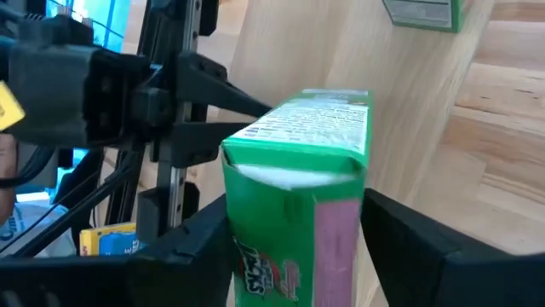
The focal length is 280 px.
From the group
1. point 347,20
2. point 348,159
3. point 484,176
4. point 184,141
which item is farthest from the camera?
point 484,176

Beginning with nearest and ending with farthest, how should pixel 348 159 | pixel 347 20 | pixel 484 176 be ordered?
1. pixel 348 159
2. pixel 347 20
3. pixel 484 176

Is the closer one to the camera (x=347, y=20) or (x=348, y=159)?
(x=348, y=159)

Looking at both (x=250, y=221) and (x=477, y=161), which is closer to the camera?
(x=250, y=221)

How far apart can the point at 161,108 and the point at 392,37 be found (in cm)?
16.4

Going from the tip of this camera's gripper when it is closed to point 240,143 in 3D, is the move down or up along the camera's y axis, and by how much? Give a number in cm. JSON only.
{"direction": "up", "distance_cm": 2.1}

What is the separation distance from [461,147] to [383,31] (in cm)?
17.3

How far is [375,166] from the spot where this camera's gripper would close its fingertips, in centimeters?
10.8

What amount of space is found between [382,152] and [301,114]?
113mm

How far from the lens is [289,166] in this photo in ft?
0.238

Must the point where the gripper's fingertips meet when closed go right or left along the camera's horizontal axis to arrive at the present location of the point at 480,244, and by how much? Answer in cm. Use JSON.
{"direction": "right", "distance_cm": 3.7}

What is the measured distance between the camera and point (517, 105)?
267mm

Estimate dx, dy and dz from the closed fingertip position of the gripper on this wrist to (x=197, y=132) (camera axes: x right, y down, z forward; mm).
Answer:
(-61, -32, 67)

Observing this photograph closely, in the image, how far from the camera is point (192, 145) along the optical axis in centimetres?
17.5

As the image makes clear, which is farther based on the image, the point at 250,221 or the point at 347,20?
the point at 347,20

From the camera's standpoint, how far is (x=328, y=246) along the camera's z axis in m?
0.074

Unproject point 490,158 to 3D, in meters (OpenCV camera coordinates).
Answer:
(0.217, 0.004, 0.278)

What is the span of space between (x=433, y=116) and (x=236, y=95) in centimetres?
12.8

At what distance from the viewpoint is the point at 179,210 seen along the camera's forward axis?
0.635 feet

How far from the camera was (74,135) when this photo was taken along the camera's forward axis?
5.44 inches

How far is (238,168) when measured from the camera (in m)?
0.074

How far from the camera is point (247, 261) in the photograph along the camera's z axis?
8.2 cm

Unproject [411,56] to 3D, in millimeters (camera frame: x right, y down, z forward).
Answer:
(92, -66, 187)

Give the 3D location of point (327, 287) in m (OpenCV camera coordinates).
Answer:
(0.015, 0.038, 0.078)

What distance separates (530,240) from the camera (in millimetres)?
259

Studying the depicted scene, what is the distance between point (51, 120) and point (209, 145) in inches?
3.26
